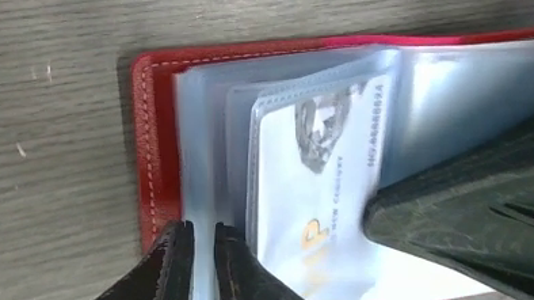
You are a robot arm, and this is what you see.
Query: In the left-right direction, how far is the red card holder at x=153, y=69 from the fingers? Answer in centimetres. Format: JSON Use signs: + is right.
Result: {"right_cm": -1.3}
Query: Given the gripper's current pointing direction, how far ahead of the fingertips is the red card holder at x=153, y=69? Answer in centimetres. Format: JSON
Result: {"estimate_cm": 3.4}
